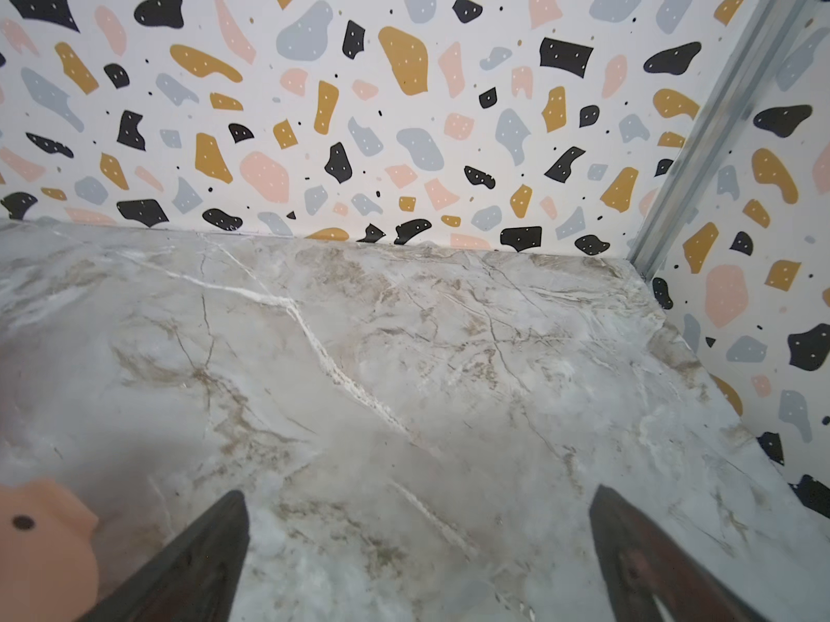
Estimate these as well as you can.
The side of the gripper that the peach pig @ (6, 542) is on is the left.
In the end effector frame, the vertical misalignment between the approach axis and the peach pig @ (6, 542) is 5 centimetres down.
